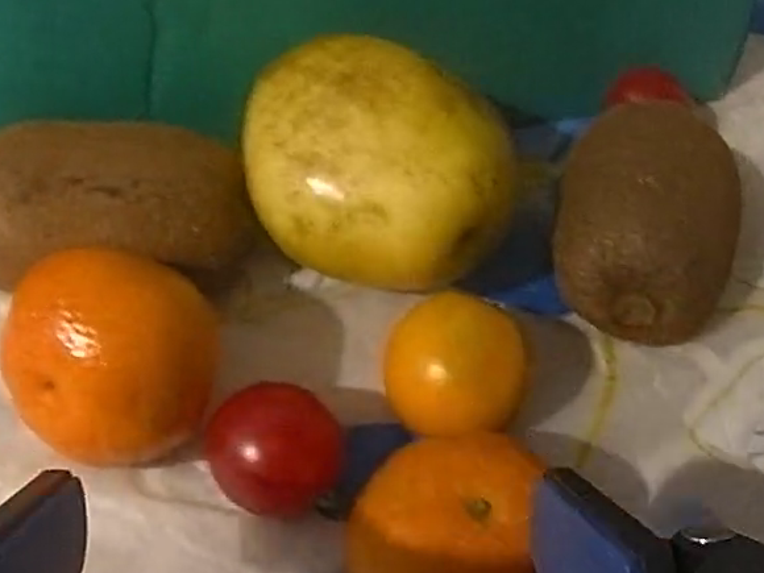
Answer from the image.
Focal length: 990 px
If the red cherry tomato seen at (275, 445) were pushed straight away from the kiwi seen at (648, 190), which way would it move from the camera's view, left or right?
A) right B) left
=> B
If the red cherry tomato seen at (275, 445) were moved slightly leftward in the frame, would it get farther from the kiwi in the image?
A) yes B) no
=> A
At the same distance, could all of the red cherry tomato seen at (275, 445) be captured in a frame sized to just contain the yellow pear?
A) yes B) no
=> A
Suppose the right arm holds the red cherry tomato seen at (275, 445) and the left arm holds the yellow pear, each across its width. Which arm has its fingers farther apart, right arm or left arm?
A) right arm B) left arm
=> B
